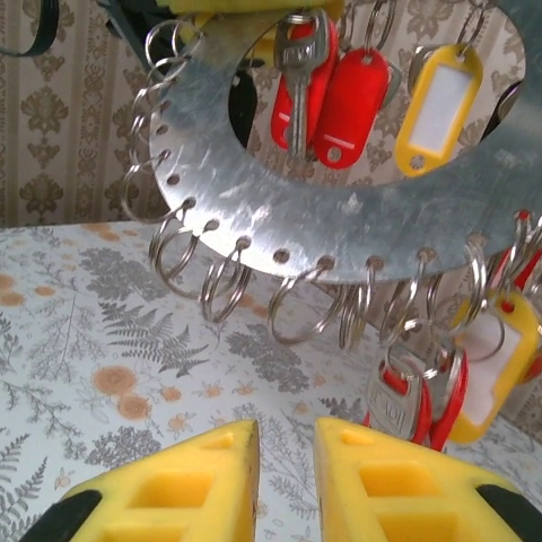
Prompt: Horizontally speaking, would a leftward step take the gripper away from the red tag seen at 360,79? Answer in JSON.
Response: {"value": true}

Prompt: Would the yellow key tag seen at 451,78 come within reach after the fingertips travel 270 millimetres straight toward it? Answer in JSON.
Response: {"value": true}

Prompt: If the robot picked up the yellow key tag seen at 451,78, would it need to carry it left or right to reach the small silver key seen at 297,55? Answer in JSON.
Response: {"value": "left"}

